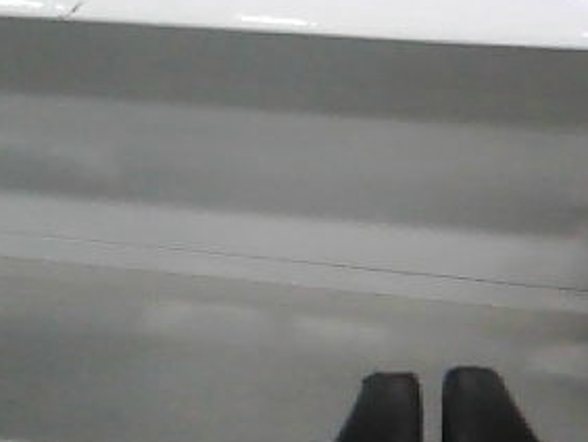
depth from camera for the surface at (x=582, y=355)
Give it in centimetres. Round it.
61 centimeters
How far is the surface at (x=393, y=249) from where the picture was taken? Give it in centimetres. Round it.
67 centimeters
Is the surface at (x=295, y=23) farther from the camera than the surface at (x=138, y=109), or is it the other way around?
the surface at (x=138, y=109)
